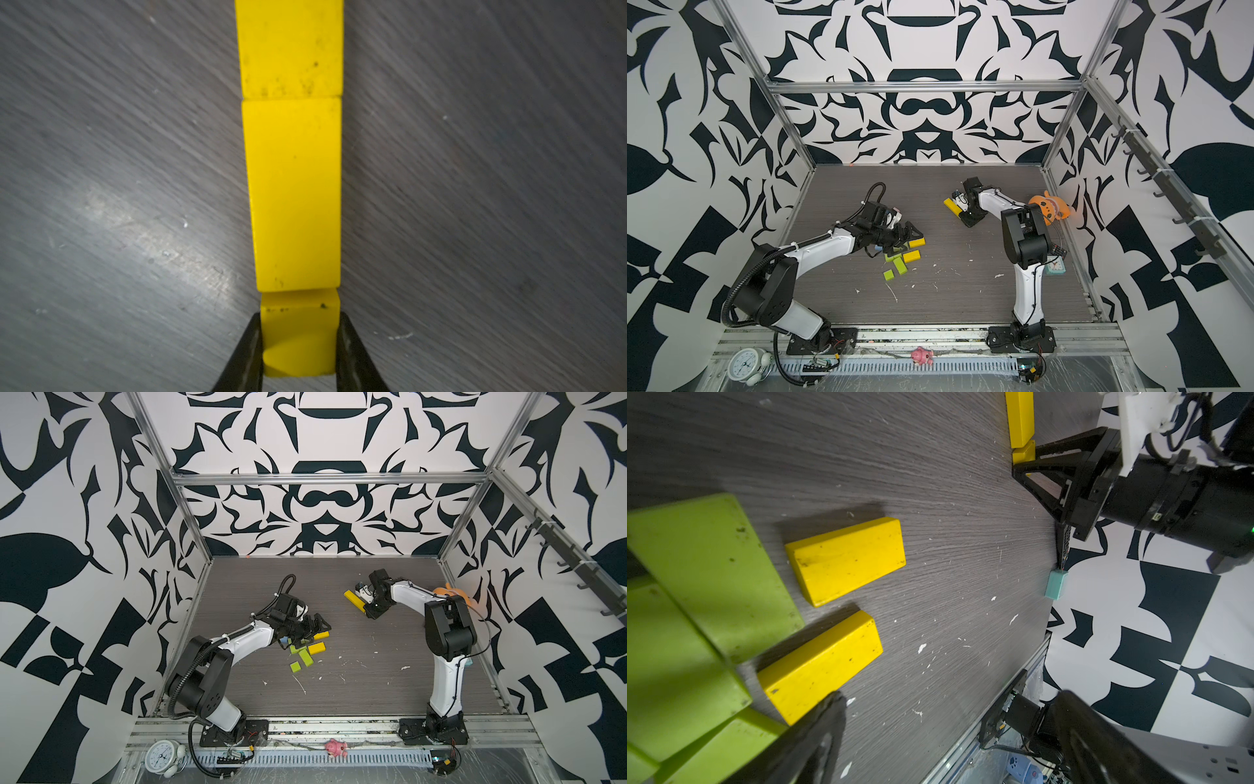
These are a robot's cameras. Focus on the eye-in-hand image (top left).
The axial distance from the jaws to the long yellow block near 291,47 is 1 centimetre.
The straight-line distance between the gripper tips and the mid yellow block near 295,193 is 6 centimetres.
